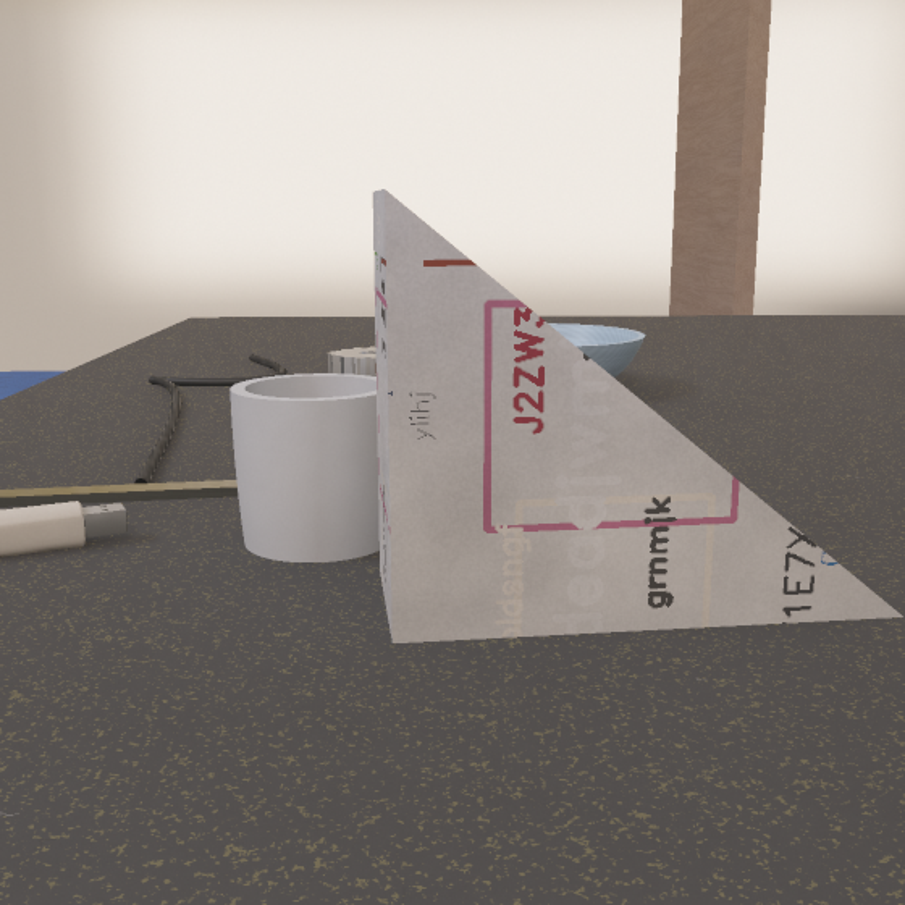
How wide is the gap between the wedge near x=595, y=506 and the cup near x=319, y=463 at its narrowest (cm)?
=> 1.1 centimeters.
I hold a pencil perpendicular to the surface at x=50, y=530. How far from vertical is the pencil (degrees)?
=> 89 deg.
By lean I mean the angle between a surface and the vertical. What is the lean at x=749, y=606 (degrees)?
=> 0 deg.
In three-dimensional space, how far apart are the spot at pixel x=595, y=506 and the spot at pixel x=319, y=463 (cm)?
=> 8.4 centimeters.
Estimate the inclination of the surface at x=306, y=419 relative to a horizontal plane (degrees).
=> 90 deg.
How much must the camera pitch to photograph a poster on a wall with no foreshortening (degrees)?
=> 13 deg.
